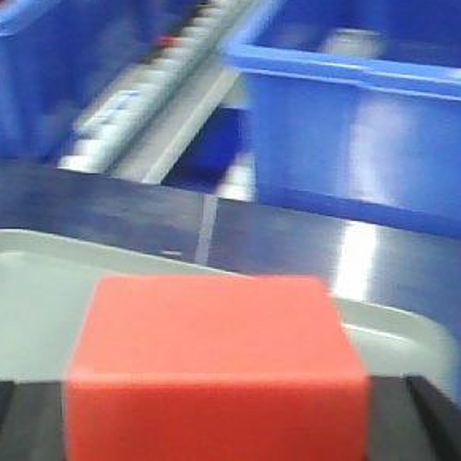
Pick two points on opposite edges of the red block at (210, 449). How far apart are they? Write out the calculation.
Real size ~ 3.4 cm
Edges: (66, 448), (362, 451)
Size in the image = sqrt((362 - 66)**2 + (451 - 448)**2) = 296 px
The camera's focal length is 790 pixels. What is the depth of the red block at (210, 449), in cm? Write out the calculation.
Distance from the camera = focal length * real size / size in the image = 790 * 3.4 / 296 = 9.1 cm
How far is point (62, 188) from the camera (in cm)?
69.2
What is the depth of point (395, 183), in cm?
64.6
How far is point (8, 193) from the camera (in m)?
0.685
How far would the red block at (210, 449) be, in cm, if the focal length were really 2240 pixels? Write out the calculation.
Distance from the camera = focal length * real size / size in the image = 2240 * 3.4 / 296 = 25.7 cm
